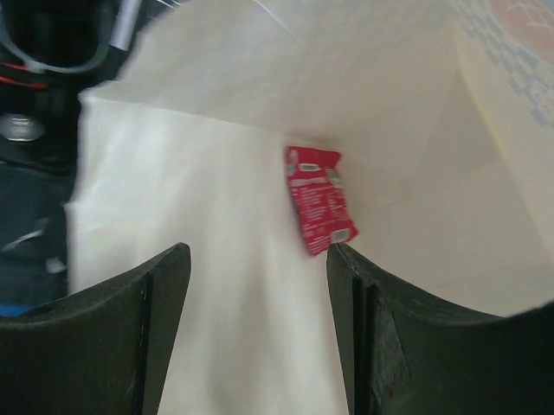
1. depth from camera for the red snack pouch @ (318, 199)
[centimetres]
about 34.3 centimeters
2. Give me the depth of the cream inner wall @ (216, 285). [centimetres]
about 26.2 centimeters
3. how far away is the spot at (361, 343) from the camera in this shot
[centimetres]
about 9.9 centimeters
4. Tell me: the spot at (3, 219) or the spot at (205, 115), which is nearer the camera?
the spot at (3, 219)
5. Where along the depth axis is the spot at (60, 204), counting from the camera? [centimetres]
about 21.9 centimeters
